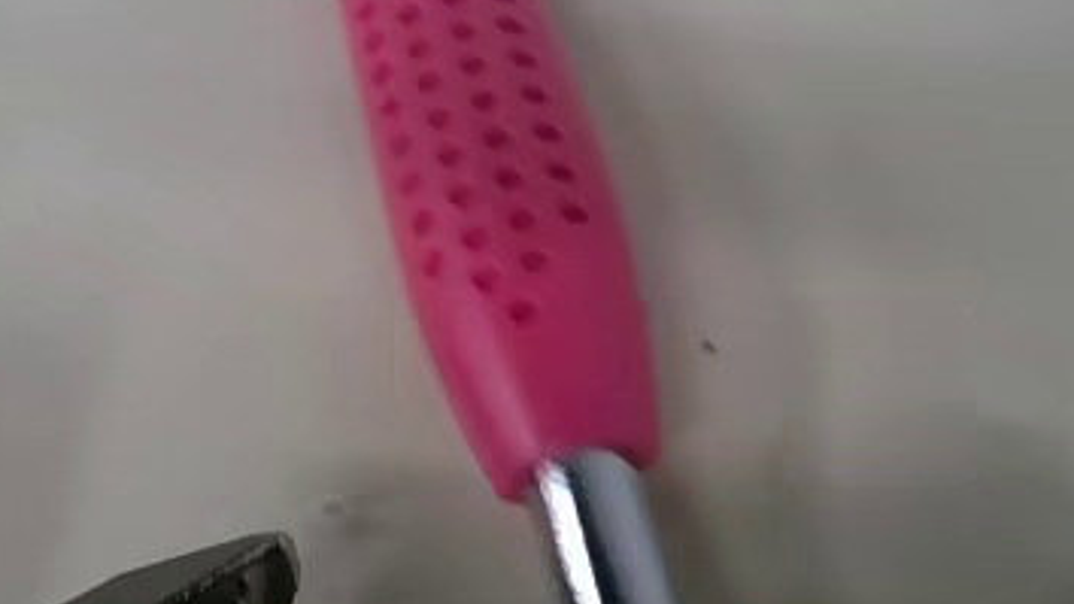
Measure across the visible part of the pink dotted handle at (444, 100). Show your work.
Real span ≈ 2.1 cm
Edge pixels: (370, 122), (566, 66)
Apparent span = sqrt((566 - 370)^2 + (122 - 66)^2) = 204 px
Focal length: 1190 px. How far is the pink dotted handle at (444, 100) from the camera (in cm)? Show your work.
Depth = focal length * real span / apparent span = 1190 * 2.1 / 204 = 12.2 cm
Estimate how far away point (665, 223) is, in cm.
12.1
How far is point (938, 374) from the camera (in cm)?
11.3
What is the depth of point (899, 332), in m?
0.114
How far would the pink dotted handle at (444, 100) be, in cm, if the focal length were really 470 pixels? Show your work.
Depth = focal length * real span / apparent span = 470 * 2.1 / 204 = 4.8 cm
